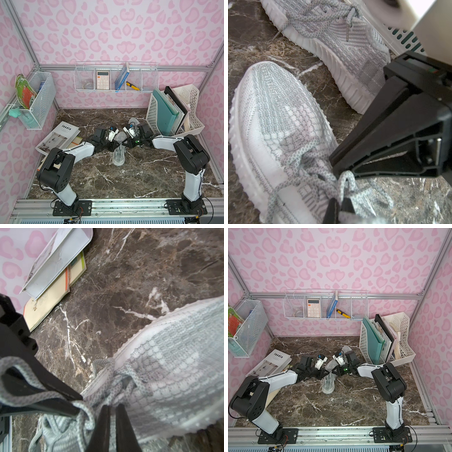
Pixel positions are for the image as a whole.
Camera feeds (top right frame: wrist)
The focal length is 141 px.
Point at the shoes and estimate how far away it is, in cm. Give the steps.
Location: (340, 39)
Opposite edges: (314, 54), (359, 11)
Span in pixels = sqrt((359 - 314)**2 + (54 - 11)**2) = 62 px
Actual span ~ 7.6 cm
Depth = focal length * actual span / span in pixels = 141 * 7.6 / 62 = 17.3 cm
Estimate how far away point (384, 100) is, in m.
0.098
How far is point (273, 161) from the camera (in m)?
0.115
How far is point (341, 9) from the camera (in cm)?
15.0
